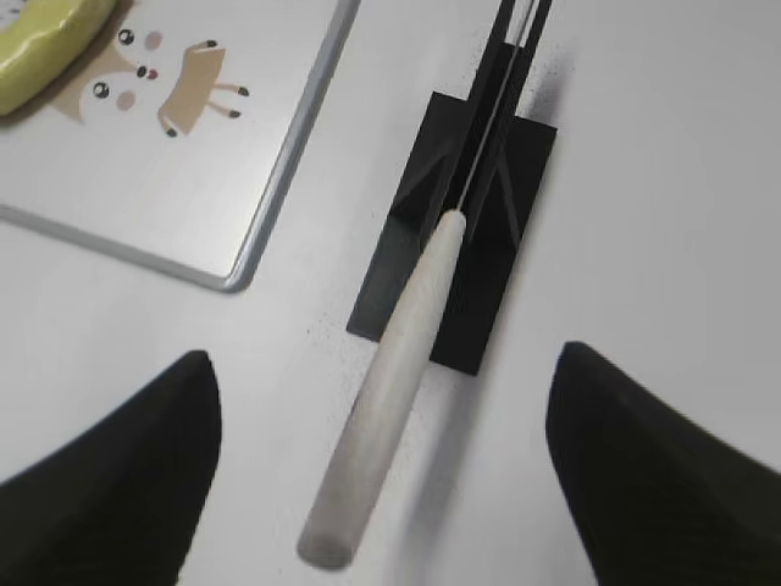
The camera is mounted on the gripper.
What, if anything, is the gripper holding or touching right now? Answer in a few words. Nothing; its fingers are open.
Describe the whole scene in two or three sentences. A long tool with a thick whitish handle and a thin shaft rests on a black stand on a white surface. To the upper left is a white tray or board with a grey rim and a cartoon animal printed on it, with a curved yellow-green item on top. Two dark gripper fingers come in from the bottom corners.
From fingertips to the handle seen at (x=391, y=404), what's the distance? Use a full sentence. From the fingertips, the distance to the handle seen at (x=391, y=404) comes to 0.071 m.
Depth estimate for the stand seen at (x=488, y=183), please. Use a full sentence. Relative to the camera, the stand seen at (x=488, y=183) sits at a depth of 0.224 m.
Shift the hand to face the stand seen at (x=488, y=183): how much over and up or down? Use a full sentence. You point straight at the stand seen at (x=488, y=183) after moving 0.040 m right and 0.010 m up.
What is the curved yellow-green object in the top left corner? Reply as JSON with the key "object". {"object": "banana-like item"}
